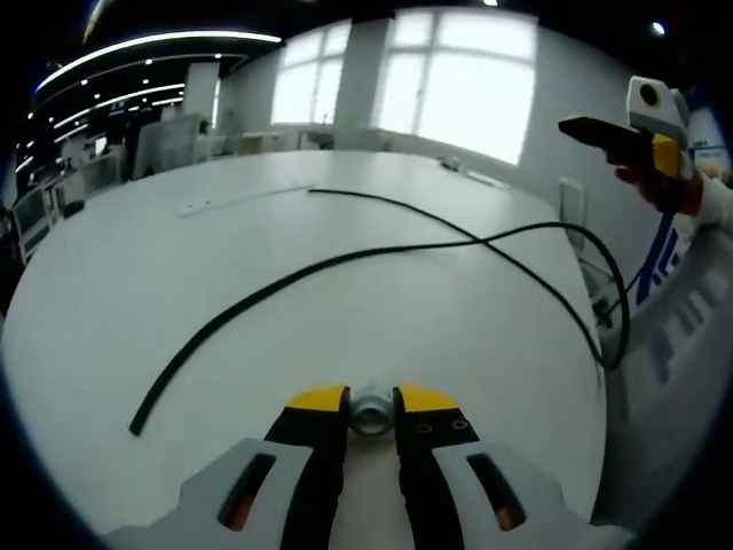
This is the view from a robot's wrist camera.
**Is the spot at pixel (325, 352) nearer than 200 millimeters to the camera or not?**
Yes.

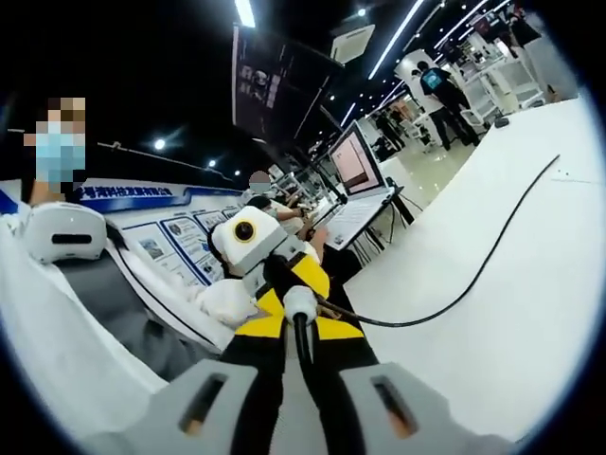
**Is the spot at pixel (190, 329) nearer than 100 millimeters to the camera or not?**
No.

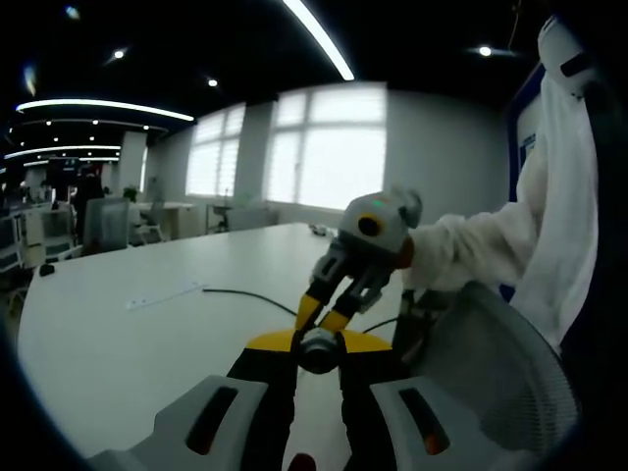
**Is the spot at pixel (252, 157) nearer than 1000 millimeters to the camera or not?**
No.

